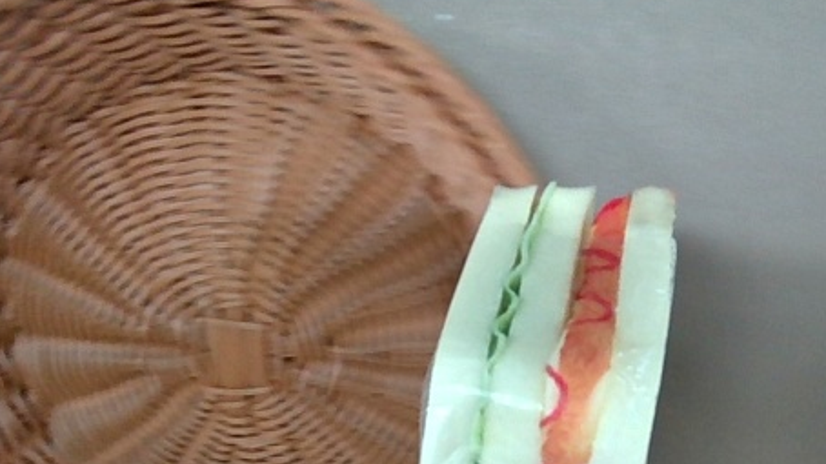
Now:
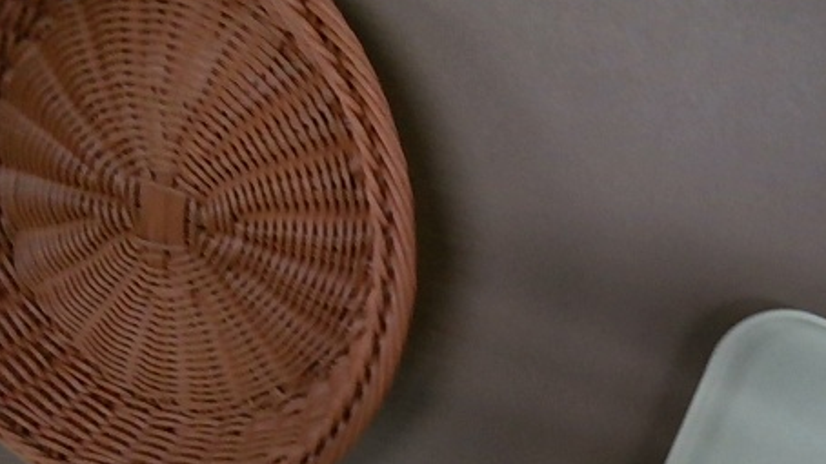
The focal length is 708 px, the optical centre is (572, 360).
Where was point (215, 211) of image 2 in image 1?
[303, 338]
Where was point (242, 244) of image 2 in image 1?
[343, 369]
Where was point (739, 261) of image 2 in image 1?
out of view
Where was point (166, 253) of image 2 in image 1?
[248, 398]
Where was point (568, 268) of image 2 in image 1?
[726, 318]
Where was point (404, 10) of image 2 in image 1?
[493, 64]
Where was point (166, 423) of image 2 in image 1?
out of view
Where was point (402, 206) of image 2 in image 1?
hidden
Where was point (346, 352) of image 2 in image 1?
out of view
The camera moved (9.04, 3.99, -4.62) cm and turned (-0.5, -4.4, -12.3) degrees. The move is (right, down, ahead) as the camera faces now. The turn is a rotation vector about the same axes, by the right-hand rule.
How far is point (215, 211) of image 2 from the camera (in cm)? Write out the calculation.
In image 1: (303, 338)
Lens distortion: small
Corrected for the turn = (303, 338) rotated by (0.5, 4.4, 12.3) degrees = (374, 283)
Parallax in x = 374 - 215 = 159 px
Pixels from centre = 374 - 572 = -198 px
Depth = (focal length * move right - pixels from centre * move ahead) / parallax = (708 * 9.04 - (-198) * (-4.62)) / 159 = (6400.32 - 914.76) / 159 = 5485.56 / 159 = 34.5 cm
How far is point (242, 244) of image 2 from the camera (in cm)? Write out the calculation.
In image 1: (343, 369)
Lens distortion: small
Corrected for the turn = (343, 369) rotated by (0.5, 4.4, 12.3) degrees = (405, 321)
Parallax in x = 405 - 242 = 163 px
Pixels from centre = 405 - 572 = -167 px
Depth = (focal length * move right - pixels from centre * move ahead) / parallax = (708 * 9.04 - (-167) * (-4.62)) / 163 = (6400.32 - 771.54) / 163 = 5628.78 / 163 = 34.5 cm
